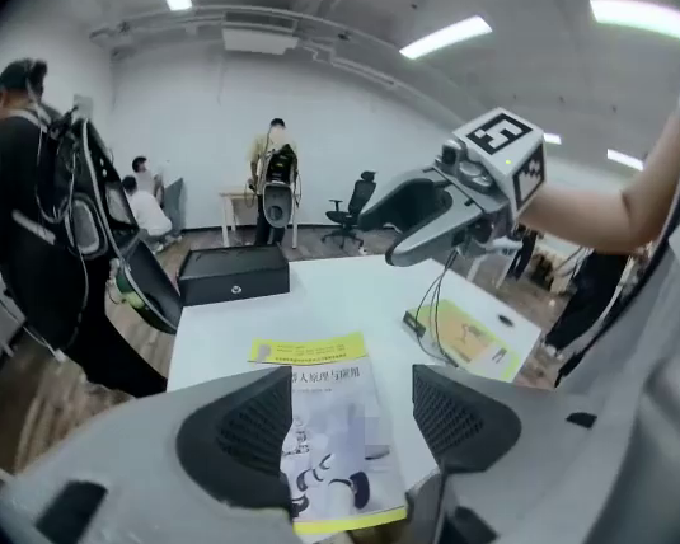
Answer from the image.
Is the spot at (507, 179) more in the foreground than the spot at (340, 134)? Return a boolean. True
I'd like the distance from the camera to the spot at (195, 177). 7.8 feet
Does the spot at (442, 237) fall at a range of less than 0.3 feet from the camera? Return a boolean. False
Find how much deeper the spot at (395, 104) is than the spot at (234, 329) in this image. 8.4 feet
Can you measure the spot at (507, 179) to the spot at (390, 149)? 13.3 feet
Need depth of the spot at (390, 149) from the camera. 10.9 feet
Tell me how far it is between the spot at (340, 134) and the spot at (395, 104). 4.3 feet
